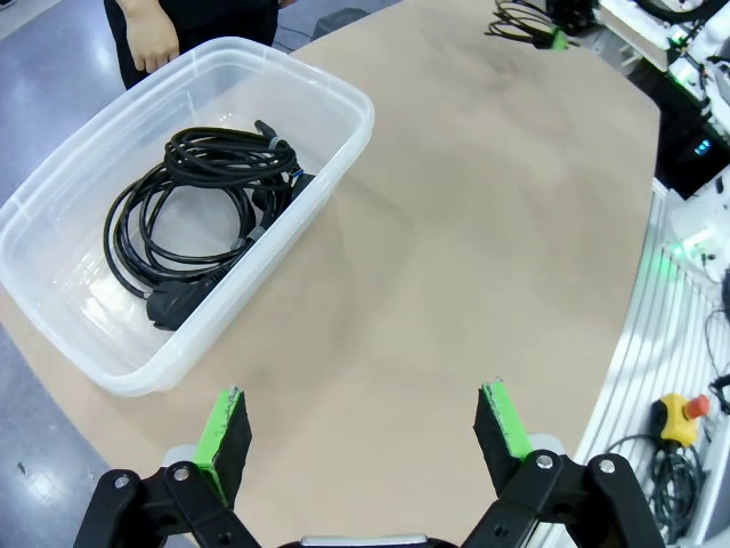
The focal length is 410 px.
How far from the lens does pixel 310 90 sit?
378mm

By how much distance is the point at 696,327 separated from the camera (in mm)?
697

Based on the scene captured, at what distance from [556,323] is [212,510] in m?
0.44

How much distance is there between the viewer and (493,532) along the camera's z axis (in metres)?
0.07

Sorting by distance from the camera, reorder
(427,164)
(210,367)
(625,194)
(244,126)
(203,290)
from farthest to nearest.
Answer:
(625,194) → (427,164) → (244,126) → (210,367) → (203,290)

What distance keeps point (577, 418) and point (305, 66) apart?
1.521 feet

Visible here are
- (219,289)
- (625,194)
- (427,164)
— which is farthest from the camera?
(625,194)

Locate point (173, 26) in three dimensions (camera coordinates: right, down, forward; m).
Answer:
(-0.353, -0.474, 0.610)

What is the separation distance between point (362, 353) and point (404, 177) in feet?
0.73

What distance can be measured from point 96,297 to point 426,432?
1.098 ft

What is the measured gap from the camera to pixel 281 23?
6.621ft

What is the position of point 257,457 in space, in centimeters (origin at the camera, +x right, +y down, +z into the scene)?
(-9.0, 14.9, 32.1)

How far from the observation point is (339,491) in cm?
32.2

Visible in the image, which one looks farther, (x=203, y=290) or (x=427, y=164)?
(x=427, y=164)

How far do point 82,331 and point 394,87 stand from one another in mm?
507

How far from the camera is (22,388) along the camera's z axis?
1.02 metres

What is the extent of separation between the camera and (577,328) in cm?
44.3

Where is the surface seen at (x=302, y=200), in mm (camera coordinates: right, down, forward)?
(-45, -61, 304)

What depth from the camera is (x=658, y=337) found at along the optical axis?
0.66 m

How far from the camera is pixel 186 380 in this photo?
0.34m

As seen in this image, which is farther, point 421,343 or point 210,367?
point 421,343

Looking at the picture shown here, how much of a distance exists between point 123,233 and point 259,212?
0.14 m

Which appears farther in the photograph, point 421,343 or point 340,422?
point 421,343
